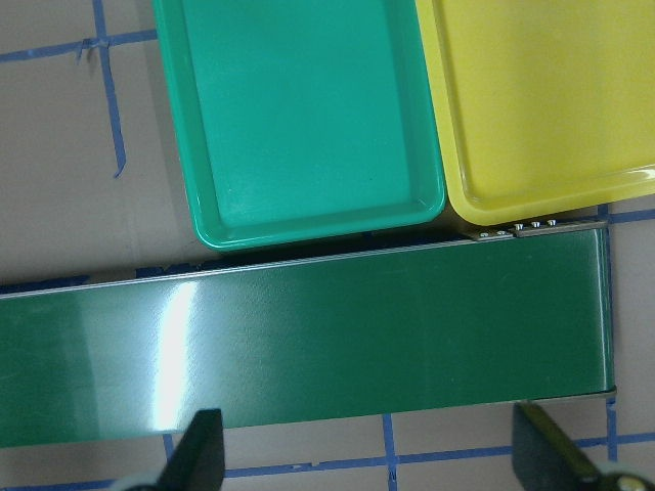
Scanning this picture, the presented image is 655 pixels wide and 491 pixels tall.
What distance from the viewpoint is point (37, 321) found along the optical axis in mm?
447

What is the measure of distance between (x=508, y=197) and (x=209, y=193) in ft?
0.979

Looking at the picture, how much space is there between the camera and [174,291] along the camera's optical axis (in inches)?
17.21

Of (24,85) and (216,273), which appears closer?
(216,273)

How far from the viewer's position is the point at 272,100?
0.474m

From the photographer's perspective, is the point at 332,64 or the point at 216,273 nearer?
the point at 216,273

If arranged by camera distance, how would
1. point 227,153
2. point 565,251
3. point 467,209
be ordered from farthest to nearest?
point 227,153 → point 467,209 → point 565,251

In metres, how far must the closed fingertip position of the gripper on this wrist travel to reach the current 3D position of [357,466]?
0.411

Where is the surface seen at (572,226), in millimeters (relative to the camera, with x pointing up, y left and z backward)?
(16, -210, -411)

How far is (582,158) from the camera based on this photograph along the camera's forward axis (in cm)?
46.9

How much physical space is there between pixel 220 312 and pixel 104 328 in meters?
0.111

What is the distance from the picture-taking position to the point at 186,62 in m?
0.468

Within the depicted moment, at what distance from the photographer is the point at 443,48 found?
457 millimetres

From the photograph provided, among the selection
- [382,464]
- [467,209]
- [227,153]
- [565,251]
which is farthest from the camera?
[382,464]

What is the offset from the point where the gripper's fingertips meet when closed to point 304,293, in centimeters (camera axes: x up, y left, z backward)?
(1.5, 3.5, -27.1)

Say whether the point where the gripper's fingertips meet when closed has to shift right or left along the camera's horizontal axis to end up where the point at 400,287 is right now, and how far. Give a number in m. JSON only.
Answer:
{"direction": "right", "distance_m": 0.052}

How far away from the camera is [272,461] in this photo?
530mm

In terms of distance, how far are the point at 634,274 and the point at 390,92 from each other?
12.19 inches

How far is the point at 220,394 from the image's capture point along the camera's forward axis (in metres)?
0.448

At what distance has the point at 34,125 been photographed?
1.614ft

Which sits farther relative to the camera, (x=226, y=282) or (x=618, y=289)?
(x=618, y=289)

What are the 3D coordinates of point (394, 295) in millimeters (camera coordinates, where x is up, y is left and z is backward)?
(-44, -58, -427)

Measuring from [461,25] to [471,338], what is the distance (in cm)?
29.7

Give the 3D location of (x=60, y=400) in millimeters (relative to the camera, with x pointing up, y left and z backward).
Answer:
(-149, 258, -456)

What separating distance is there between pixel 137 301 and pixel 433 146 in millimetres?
313

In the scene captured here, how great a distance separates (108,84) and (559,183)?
463 mm

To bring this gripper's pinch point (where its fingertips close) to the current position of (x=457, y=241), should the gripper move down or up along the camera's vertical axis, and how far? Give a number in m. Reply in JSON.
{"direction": "up", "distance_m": 0.061}
